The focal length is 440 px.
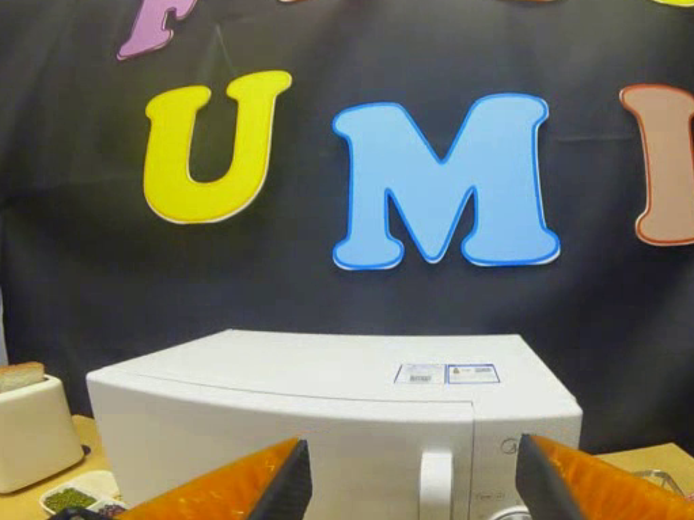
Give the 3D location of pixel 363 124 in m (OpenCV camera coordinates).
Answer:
(0.021, -0.253, 0.694)

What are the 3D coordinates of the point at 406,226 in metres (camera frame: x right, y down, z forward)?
(0.089, -0.059, 0.665)

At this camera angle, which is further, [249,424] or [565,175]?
[565,175]

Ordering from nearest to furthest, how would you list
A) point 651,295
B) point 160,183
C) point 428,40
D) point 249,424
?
point 249,424 → point 651,295 → point 428,40 → point 160,183

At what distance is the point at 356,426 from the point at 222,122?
69.2 cm

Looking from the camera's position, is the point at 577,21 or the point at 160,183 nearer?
the point at 577,21

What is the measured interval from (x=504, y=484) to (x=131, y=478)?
12.01 inches

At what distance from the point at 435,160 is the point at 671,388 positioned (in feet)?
1.795

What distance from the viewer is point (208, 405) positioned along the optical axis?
28.5 cm

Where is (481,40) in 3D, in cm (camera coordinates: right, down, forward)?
(21.3, -43.5, 64.9)

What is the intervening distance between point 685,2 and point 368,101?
0.687 m

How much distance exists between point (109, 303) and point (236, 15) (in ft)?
2.345

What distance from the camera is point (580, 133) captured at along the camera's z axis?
58.7 centimetres

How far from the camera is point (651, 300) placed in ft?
1.762

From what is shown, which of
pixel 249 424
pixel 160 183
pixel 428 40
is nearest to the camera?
pixel 249 424

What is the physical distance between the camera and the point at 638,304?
21.40 inches

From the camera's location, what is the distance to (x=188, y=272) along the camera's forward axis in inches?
29.58

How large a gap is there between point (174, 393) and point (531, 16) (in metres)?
0.819

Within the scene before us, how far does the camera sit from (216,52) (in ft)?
2.604

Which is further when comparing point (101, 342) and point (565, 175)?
point (101, 342)

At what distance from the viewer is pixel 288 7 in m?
0.768

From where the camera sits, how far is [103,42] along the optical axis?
87.7 centimetres

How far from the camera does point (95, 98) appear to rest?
84.8 centimetres
